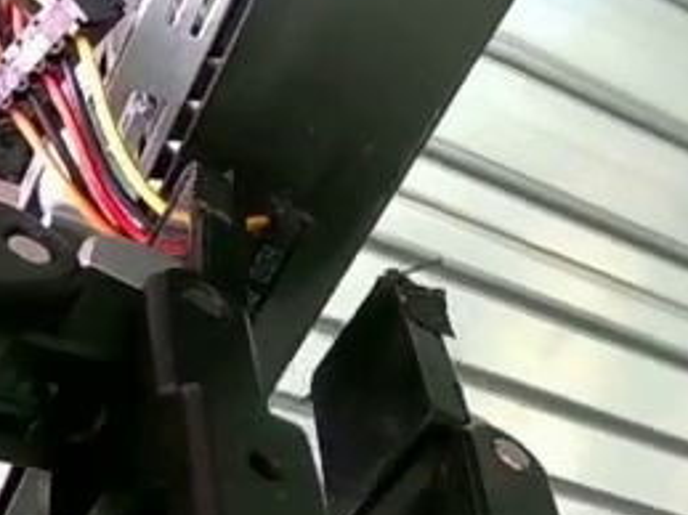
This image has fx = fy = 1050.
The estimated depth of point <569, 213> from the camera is 406 millimeters.
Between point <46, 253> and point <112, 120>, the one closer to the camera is point <46, 253>.
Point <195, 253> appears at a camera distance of 131 millimeters.
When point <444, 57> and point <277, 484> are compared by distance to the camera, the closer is point <277, 484>.
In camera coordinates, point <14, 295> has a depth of 100 millimeters.
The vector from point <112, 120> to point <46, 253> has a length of 45 millimeters.
